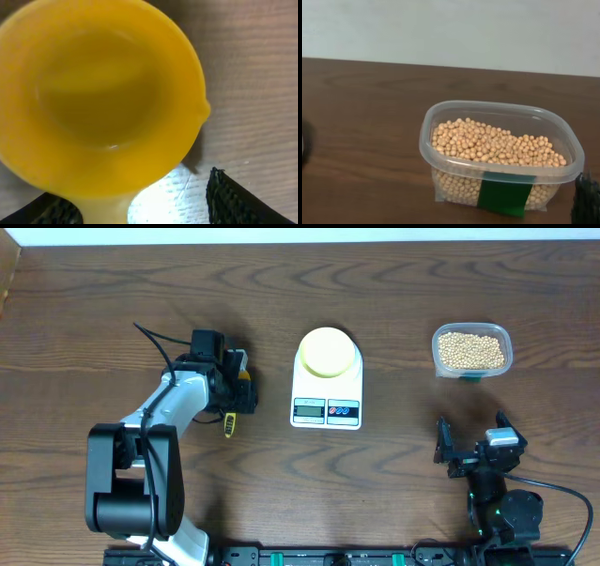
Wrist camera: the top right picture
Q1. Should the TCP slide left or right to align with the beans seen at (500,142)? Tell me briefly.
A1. The beans seen at (500,142)? right.

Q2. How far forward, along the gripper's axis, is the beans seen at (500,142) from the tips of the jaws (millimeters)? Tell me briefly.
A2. Looks like 189 mm.

